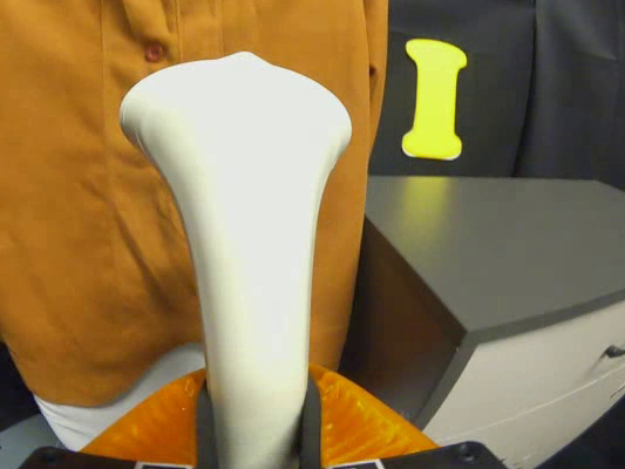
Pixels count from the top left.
Work out how far the point at (468, 143) is from the camera's viewpoint.
87.2 centimetres
the depth at the point at (378, 73)?
29.9 centimetres
Tell me by how much the point at (355, 48) is farther from the camera than the point at (233, 422).
17.2 centimetres
Does the point at (108, 175) fall at a range of less than 60 centimetres from the camera? Write 1 for yes and 0 for no.
1
From this vantage point, how far off is the point at (27, 243)?
25.2 centimetres
The point at (378, 73) from the point at (233, 422), distance?
30.7 centimetres
the depth at the point at (58, 26)?
20.5 centimetres
